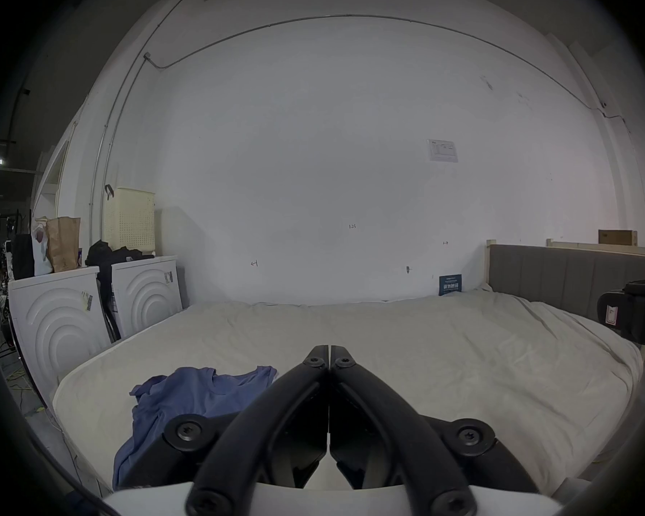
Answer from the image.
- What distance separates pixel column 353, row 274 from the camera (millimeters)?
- approximately 1255 mm
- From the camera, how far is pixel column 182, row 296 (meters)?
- approximately 1.400 m
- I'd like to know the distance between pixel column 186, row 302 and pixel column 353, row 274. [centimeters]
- approximately 131.3 cm
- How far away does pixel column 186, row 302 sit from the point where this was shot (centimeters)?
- approximately 139.7 cm
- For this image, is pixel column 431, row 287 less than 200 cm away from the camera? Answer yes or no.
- yes
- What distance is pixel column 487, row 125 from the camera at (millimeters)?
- approximately 1061 mm
